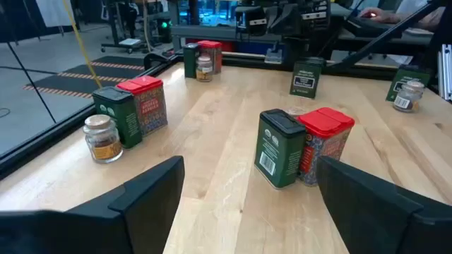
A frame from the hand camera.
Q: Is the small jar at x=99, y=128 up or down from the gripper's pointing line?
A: down
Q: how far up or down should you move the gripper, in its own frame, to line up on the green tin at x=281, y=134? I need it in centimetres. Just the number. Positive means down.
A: 3.6
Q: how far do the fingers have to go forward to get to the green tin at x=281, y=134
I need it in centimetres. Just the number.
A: 13.8
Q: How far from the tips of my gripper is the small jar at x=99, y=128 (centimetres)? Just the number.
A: 25.5
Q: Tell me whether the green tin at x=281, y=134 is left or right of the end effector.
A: right
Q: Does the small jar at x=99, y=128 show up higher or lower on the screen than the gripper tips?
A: higher
